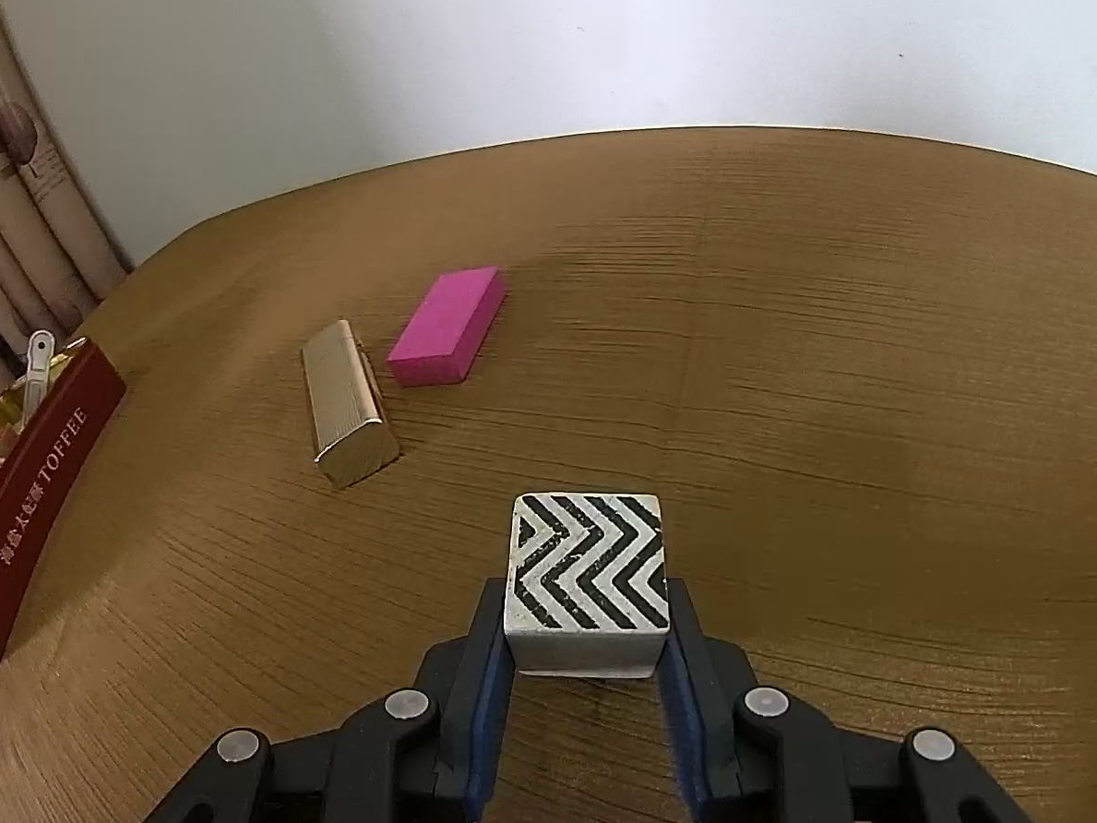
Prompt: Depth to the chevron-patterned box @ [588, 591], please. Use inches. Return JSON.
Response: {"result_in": 4.0}

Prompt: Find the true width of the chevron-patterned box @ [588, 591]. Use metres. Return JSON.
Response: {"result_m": 0.030}

